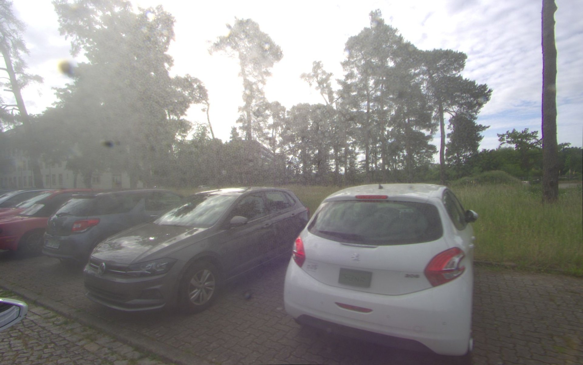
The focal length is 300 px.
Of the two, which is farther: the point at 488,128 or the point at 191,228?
the point at 488,128

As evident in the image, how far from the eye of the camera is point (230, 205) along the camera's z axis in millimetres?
4396

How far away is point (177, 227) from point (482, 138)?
44.7m

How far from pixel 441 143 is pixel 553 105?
31559mm

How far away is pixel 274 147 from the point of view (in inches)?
2134

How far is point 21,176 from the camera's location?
7221 cm

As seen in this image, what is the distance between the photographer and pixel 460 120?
134 feet

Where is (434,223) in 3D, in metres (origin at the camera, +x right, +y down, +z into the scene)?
(1.19, 0.28, 2.49)

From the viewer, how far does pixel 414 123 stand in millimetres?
51584

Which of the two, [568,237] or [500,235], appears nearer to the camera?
[568,237]

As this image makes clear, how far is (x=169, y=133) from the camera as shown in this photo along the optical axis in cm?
3288

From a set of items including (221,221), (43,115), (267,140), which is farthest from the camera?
(267,140)

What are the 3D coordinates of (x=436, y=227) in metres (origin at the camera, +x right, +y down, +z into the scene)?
(1.22, 0.32, 2.51)

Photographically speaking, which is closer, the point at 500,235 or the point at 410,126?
the point at 500,235

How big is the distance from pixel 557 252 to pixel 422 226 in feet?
14.2

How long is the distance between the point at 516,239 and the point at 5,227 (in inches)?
413

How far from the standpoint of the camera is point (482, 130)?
39380 millimetres

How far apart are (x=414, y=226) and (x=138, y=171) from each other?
1388 inches

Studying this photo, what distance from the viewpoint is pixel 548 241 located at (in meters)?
5.59

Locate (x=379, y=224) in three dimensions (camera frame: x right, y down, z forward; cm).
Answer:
(80, 32, 272)

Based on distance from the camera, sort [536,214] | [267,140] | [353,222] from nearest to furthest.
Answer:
[353,222]
[536,214]
[267,140]

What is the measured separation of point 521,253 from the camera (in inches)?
202

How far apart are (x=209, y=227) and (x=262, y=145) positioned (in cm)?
5750
